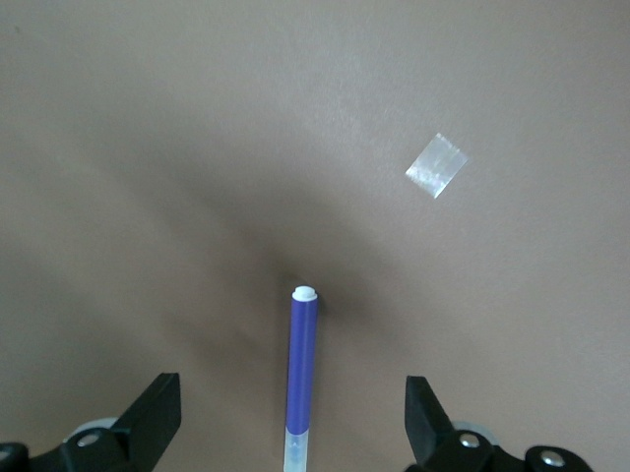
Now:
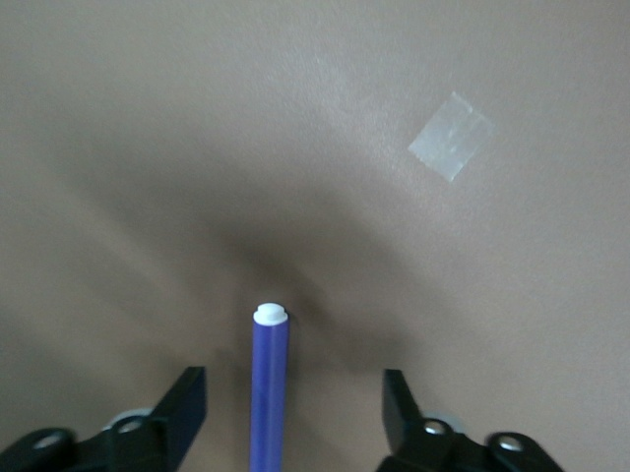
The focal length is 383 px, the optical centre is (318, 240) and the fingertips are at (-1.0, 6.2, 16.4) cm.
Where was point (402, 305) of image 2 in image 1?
[397, 300]
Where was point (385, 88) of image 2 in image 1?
[388, 130]
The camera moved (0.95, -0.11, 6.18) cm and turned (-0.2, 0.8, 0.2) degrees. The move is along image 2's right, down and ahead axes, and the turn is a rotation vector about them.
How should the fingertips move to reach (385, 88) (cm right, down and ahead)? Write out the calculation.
Same point in image 1: (388, 130)
Lens distortion: small
Corrected for the turn = (388, 130) rotated by (0.2, -0.8, -0.2) degrees = (382, 129)
Shift in y = 129 - 88 = 41 px
Pixels from centre = 129 - 240 = -111 px
Depth = (focal length * move down - pixels from centre * move ahead) / shift = (383 * (-0.11) - (-111) * 6.18) / 41 = (-42.13 - (-685.98)) / 41 = 643.85 / 41 = 15.7 cm
Right of the camera = (x - centre x) * depth / focal length = (385 - 318) * 15.7 / 383 = 2.7 cm
Down from the camera = (y - centre y) * depth / focal length = (88 - 240) * 15.7 / 383 = -6.2 cm
Offset = (right, down, depth) - fingertips = (2.7, -6.2, 15.7) - (-1.0, 6.2, 16.4) = (3.7, -12.4, -0.7) cm
If I closed now, would that point be between the fingertips? no
